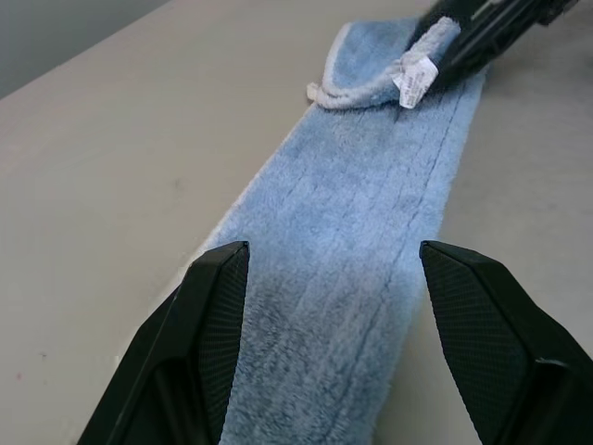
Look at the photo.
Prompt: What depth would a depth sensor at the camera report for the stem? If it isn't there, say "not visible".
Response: not visible

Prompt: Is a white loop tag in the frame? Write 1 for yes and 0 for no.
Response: 1

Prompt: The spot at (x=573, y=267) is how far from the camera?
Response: Approx. 153 millimetres.

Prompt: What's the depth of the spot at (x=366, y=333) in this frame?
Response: Approx. 134 millimetres.

